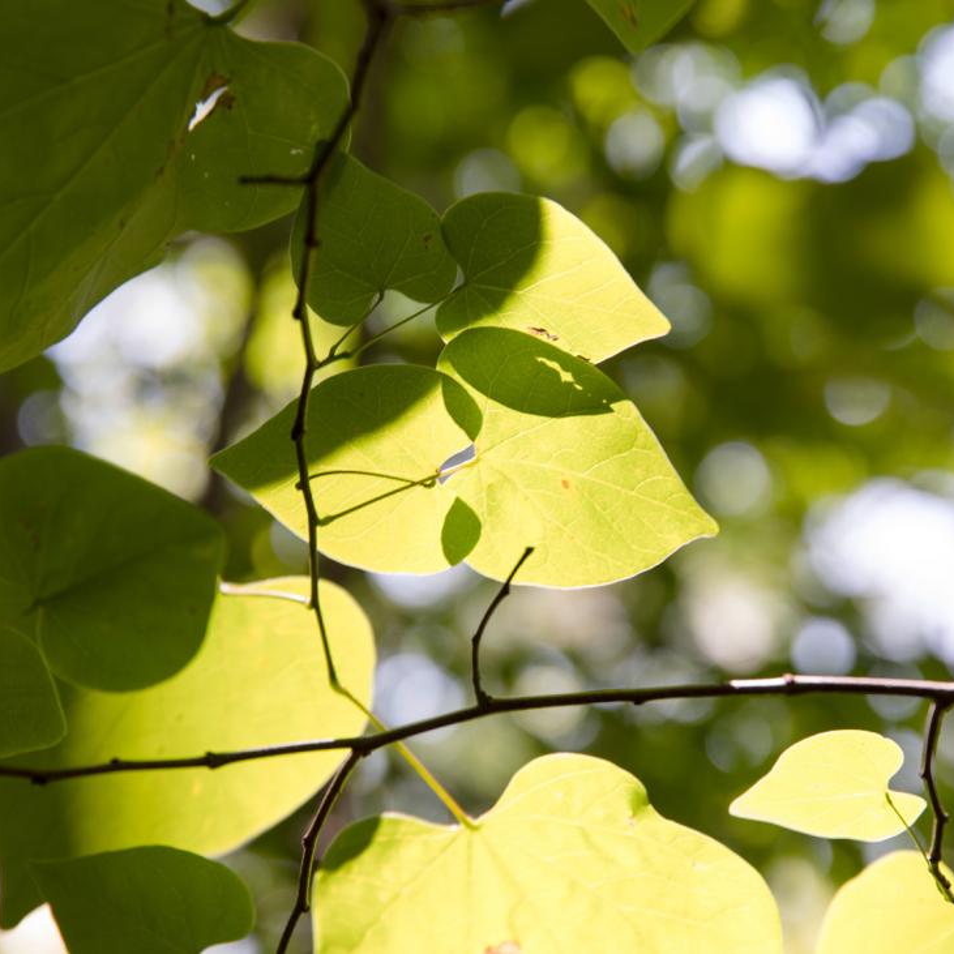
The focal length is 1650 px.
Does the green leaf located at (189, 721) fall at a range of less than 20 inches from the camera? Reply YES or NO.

YES

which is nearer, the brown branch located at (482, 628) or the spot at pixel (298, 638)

The brown branch located at (482, 628), by the look of it.

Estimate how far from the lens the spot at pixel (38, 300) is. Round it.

Close to 11 inches.

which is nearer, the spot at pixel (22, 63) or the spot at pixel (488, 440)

the spot at pixel (22, 63)

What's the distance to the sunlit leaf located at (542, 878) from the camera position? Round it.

13 inches or so.

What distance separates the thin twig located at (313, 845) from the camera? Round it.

Close to 12 inches.

